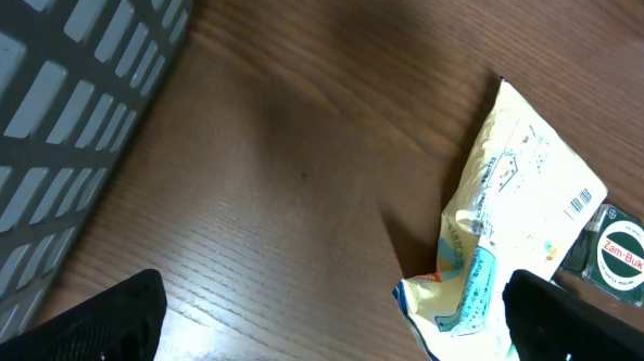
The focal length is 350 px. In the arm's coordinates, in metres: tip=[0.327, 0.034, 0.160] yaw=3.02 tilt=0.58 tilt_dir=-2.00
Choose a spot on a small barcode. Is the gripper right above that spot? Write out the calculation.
Small barcode: pixel (583, 198)
Going straight down, the gripper lands at: (285, 232)
Error right in the image ≈ 0.221 m
Error up in the image ≈ 0.027 m
Image right, in the arm's axes = (cos(yaw), sin(yaw)) = (cos(3.02), sin(3.02)) = (-0.993, 0.121)
Image up, in the arm's axes = (-sin(yaw), cos(yaw)) = (-0.121, -0.993)
Move = error right × image right + error up × image up = 0.221 × (-0.993, 0.121) + 0.027 × (-0.121, -0.993) = (-0.223, 0.000) m
New position = tip + move = (0.327, 0.034) + (-0.223, 0.000) = (0.104, 0.034) m
Length of the move = √((-0.223)² + 0.000²) = 0.223 m
Lined up (within 0.02 m)? 0.223 ≥ 0.02, so no
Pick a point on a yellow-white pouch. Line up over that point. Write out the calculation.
Yellow-white pouch: pixel (530, 193)
Going straight down, the gripper lands at: (285, 232)
Error right in the image ≈ 0.169 m
Error up in the image ≈ 0.030 m
Image right, in the arm's axes = (cos(yaw), sin(yaw)) = (cos(3.02), sin(3.02)) = (-0.993, 0.121)
Image up, in the arm's axes = (-sin(yaw), cos(yaw)) = (-0.121, -0.993)
Move = error right × image right + error up × image up = 0.169 × (-0.993, 0.121) + 0.030 × (-0.121, -0.993) = (-0.171, -0.009) m
New position = tip + move = (0.327, 0.034) + (-0.171, -0.009) = (0.156, 0.025) m
Length of the move = √((-0.171)² + (-0.009)²) = 0.171 m
Already lined up (within 0.02 m)? 0.171 ≥ 0.02, so no
